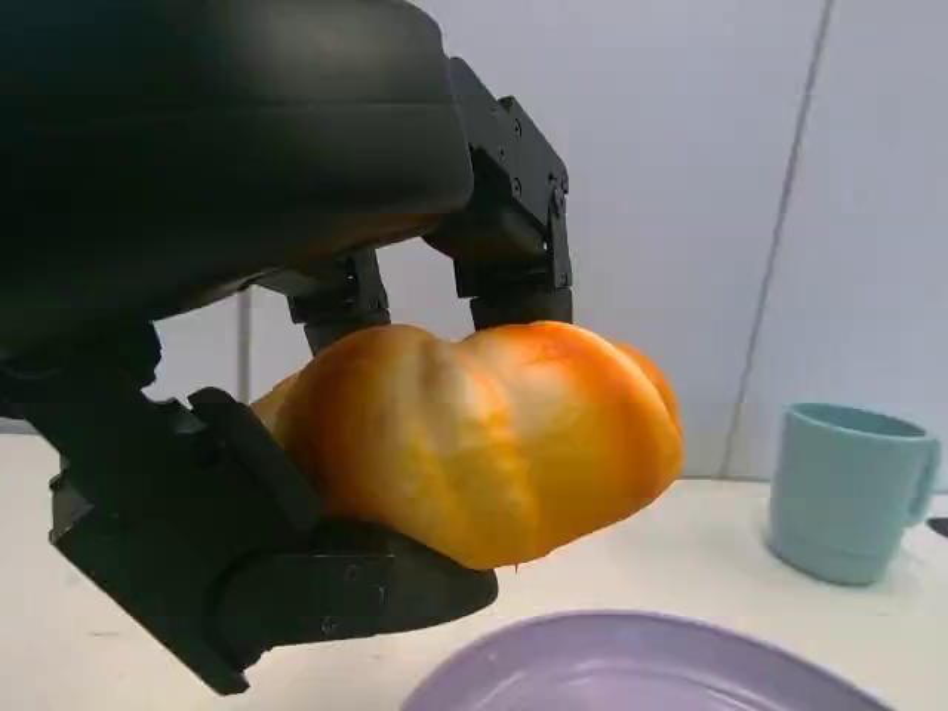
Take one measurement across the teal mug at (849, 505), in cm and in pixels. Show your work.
Real span ≈ 11.1 cm
Opposite edges: (836, 582), (867, 410)
Span in the image = √((867 − 836)² + (582 − 410)²) = 175 px
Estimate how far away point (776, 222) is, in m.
0.43
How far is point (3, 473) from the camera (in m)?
0.38
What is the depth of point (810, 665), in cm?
22.8
